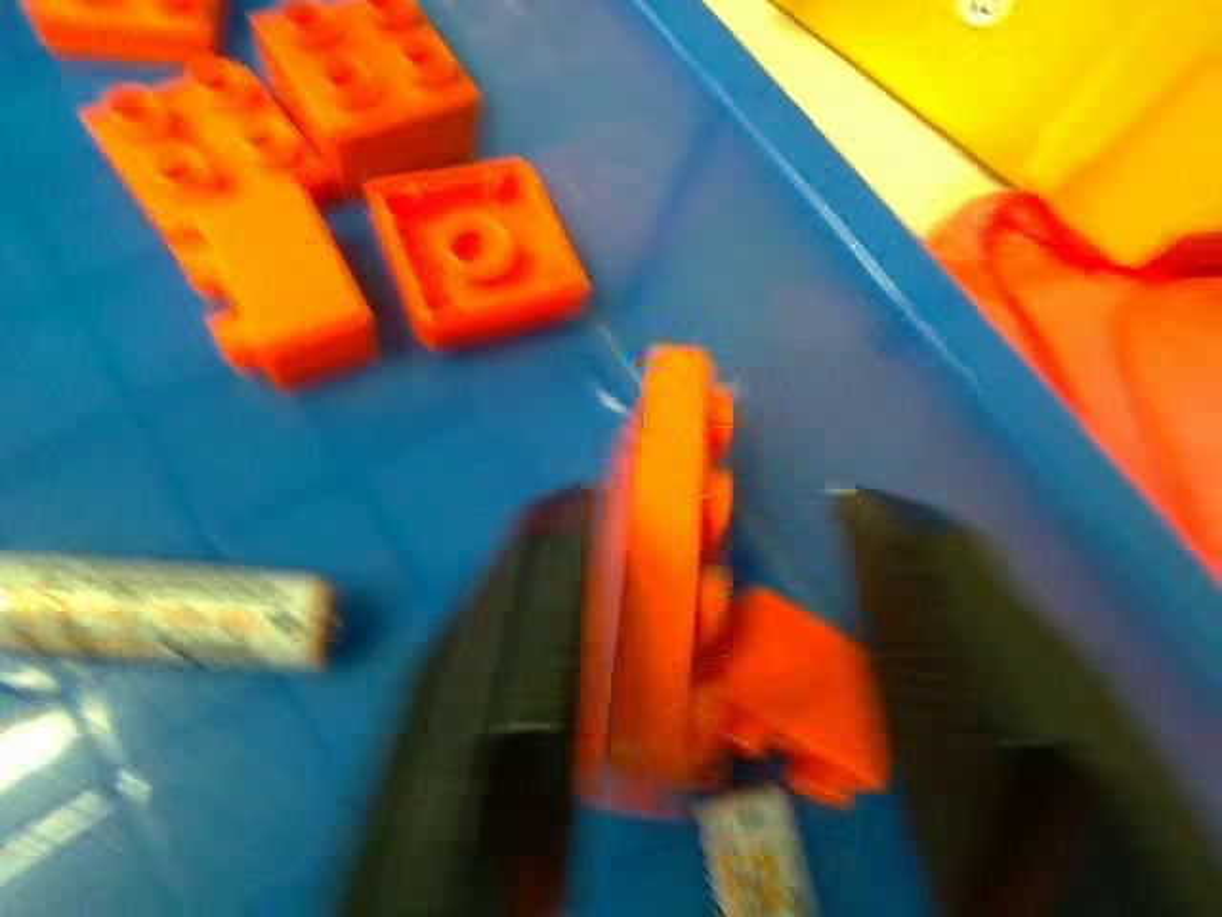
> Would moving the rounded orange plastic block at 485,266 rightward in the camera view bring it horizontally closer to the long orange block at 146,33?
no
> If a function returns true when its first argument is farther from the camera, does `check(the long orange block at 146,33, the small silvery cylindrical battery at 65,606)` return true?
yes
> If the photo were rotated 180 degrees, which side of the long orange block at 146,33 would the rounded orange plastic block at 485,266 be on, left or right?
left
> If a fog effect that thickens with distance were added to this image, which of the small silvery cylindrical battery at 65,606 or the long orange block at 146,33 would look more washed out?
the long orange block
